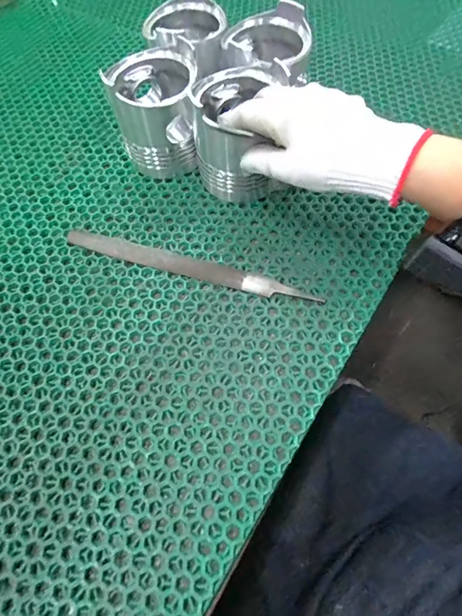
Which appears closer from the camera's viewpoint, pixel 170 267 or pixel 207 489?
pixel 207 489

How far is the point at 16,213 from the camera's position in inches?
15.14

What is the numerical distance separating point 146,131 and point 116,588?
365mm

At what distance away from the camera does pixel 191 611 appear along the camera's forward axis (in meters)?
0.238

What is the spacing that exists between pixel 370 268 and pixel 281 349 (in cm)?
11.2

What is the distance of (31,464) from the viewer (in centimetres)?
27.9

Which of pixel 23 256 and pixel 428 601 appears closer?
pixel 428 601

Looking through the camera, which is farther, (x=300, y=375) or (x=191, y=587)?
(x=300, y=375)

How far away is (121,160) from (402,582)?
0.465m

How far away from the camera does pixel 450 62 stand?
0.479m

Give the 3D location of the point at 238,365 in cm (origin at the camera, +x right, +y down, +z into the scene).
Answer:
(0.6, 4.6, 31.0)

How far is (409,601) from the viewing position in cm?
28.8

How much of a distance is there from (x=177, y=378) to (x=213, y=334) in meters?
0.047

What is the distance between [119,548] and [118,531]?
0.010 meters

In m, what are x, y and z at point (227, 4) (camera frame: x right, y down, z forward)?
(-0.005, -0.432, 0.552)

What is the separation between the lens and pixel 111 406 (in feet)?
0.975

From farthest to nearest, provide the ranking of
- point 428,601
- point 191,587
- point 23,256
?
point 23,256
point 428,601
point 191,587

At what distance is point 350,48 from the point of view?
491mm

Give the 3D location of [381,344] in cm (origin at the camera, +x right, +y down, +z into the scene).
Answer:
(38.7, 9.3, 99.4)

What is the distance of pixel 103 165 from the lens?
41.2cm

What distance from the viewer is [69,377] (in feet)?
1.010

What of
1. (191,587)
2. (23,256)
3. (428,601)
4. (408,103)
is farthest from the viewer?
(408,103)

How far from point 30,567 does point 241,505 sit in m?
0.142
